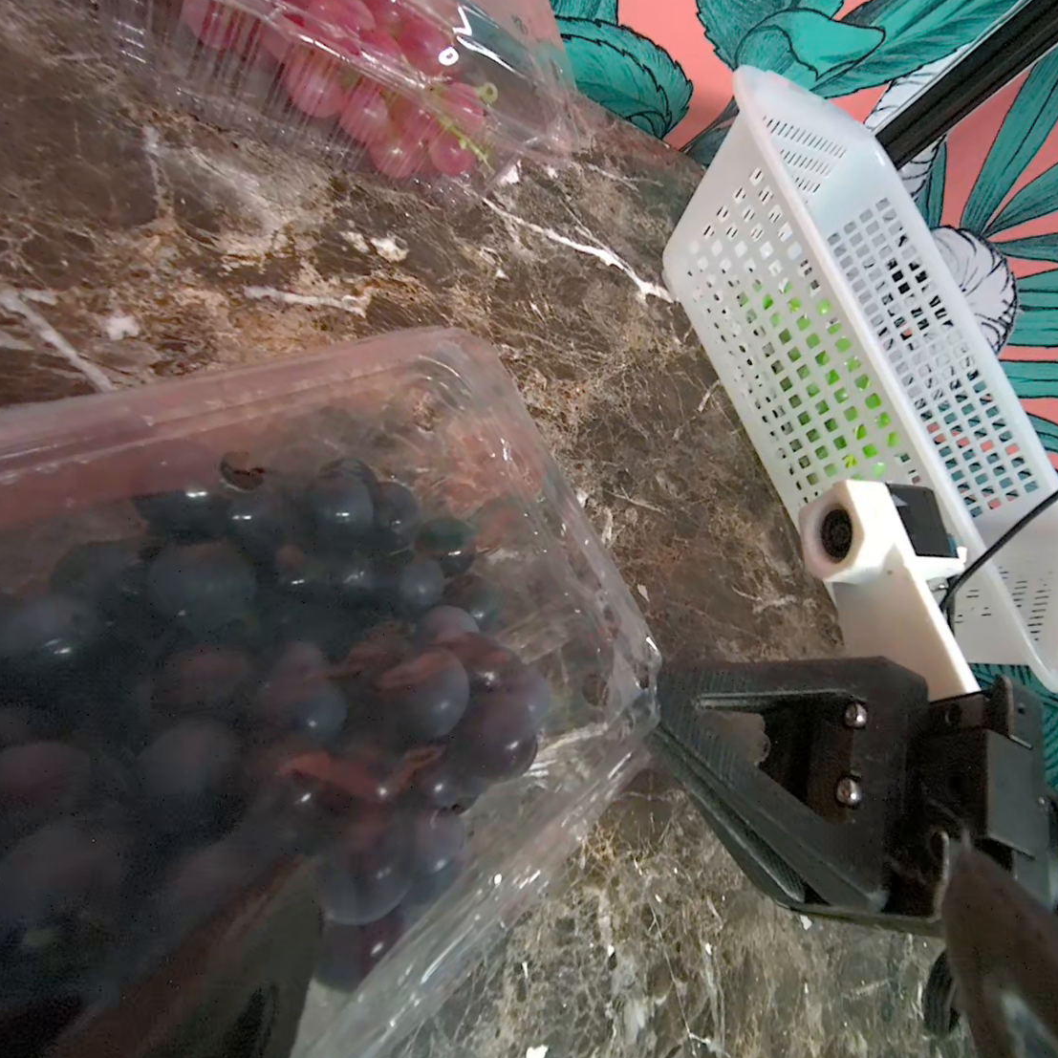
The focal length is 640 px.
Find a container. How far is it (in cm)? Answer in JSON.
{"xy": [406, 73], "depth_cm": 22.9}
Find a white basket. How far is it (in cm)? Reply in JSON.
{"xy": [808, 275], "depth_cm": 32.6}
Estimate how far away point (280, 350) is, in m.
0.219
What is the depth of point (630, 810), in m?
0.247
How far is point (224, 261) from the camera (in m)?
0.216
